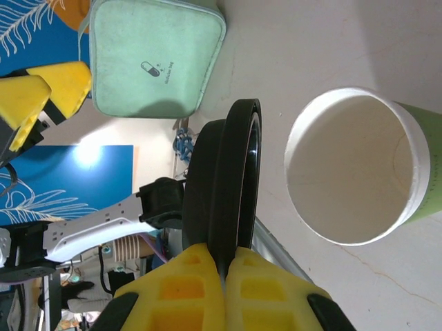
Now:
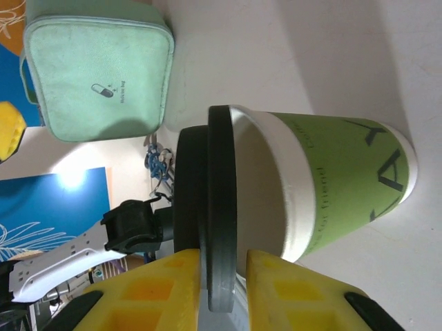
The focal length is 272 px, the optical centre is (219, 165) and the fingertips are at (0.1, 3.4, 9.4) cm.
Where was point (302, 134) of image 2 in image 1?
[422, 123]
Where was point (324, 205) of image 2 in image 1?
[432, 188]
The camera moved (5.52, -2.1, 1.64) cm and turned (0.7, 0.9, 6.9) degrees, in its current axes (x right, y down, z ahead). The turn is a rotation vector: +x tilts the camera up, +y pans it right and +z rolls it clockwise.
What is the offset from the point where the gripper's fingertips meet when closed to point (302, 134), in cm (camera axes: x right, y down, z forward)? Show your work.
Match in image 1: (422, 123)
Lens distortion: small
Corrected for the turn = (422, 123) rotated by (-0.7, -0.9, -6.9) degrees = (409, 103)
Parallax in x = 409 − 302 = 107 px
Pixels from centre = 409 − 219 = 190 px
Depth = (focal length × move right − pixels from centre × move ahead) / parallax = (272 × 5.52 − 190 × 1.64) / 107 = (1501.44 − 311.6) / 107 = 1189.84 / 107 = 11.1 cm
Right of the camera = (x − centre x) × depth / focal length = (302 − 219) × 11.1 / 272 = 3.4 cm
Down from the camera = (y − centre y) × depth / focal length = (134 − 165) × 11.1 / 272 = -1.3 cm
Offset = (right, down, depth) − fingertips = (3.4, -1.3, 11.1) − (0.1, 3.4, 9.4) = (3.3, -4.7, 1.7) cm
Between the fingers? no
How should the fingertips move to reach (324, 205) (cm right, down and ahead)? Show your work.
Match in image 1: (432, 188)
Lens distortion: small
Corrected for the turn = (432, 188) rotated by (-0.7, -0.9, -6.9) degrees = (427, 166)
Parallax in x = 427 − 324 = 103 px
Pixels from centre = 427 − 219 = 208 px
Depth = (focal length × move right − pixels from centre × move ahead) / parallax = (272 × 5.52 − 208 × 1.64) / 103 = (1501.44 − 341.12) / 103 = 1160.32 / 103 = 11.3 cm
Right of the camera = (x − centre x) × depth / focal length = (324 − 219) × 11.3 / 272 = 4.4 cm
Down from the camera = (y − centre y) × depth / focal length = (205 − 165) × 11.3 / 272 = 1.7 cm
Offset = (right, down, depth) − fingertips = (4.4, 1.7, 11.3) − (0.1, 3.4, 9.4) = (4.3, -1.7, 1.9) cm
Between the fingers? no
